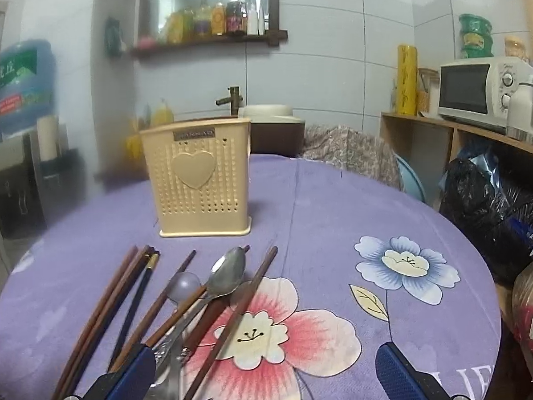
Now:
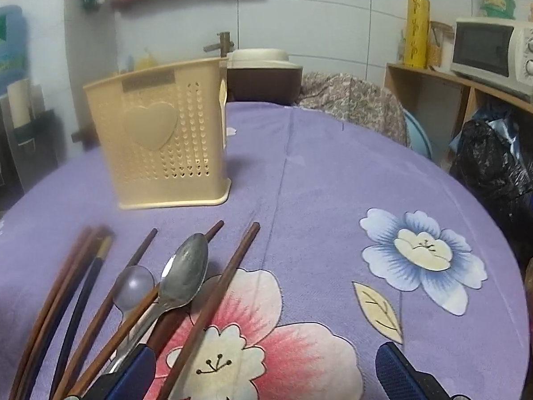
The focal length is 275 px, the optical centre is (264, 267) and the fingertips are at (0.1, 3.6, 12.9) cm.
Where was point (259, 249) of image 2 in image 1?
[278, 264]
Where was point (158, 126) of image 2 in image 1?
[199, 170]
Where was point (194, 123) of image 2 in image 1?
[228, 169]
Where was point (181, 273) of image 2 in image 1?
[227, 271]
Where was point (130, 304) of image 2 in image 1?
[182, 297]
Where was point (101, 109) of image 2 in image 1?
[154, 153]
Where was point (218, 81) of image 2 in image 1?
[246, 137]
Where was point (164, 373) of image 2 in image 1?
[212, 342]
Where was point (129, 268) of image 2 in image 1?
[179, 274]
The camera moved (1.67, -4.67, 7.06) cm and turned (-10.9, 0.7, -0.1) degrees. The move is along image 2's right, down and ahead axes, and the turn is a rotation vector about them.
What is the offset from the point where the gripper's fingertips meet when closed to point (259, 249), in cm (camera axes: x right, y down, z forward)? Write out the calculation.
Same point in image 1: (278, 264)
Lens distortion: small
Corrected for the turn = (278, 264) rotated by (10.9, -0.7, 0.1) degrees = (275, 211)
Parallax in y = 211 - 249 = -38 px
Pixels from centre = 211 - 267 = -56 px
Depth = (focal length * move down - pixels from centre * move ahead) / parallax = (275 * (-4.67) - (-56) * 7.06) / (-38) = (-1284.25 - (-395.36)) / (-38) = -888.89 / (-38) = 23.4 cm
Right of the camera = (x - centre x) * depth / focal length = (259 - 264) * 23.4 / 275 = -0.4 cm
Down from the camera = (y - centre y) * depth / focal length = (249 - 267) * 23.4 / 275 = -1.5 cm
From the fingertips = (right, down, depth) - fingertips = (-0.4, -1.5, 23.4) - (0.1, 3.6, 12.9) = (-0.5, -5.1, 10.5) cm
Between the fingers? no
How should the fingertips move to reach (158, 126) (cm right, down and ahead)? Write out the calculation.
Same point in image 1: (199, 170)
Lens distortion: too large to triangulate
Depth ~ 22.1 cm
Right of the camera ~ -10.1 cm
Down from the camera ~ -13.4 cm
From the fingertips = (right, down, depth) - fingertips = (-10.1, -13.4, 22.1) - (0.1, 3.6, 12.9) = (-10.2, -17.0, 9.2) cm
Between the fingers? no
